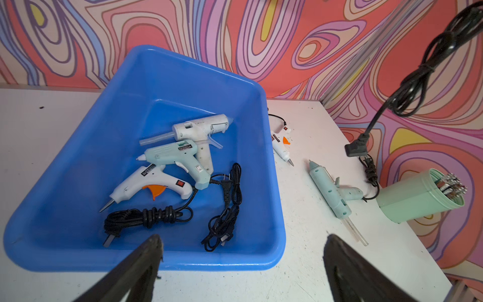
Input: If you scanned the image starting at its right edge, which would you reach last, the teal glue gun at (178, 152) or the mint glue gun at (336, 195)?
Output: the teal glue gun
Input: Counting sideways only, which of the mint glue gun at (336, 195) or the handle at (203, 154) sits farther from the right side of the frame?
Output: the handle
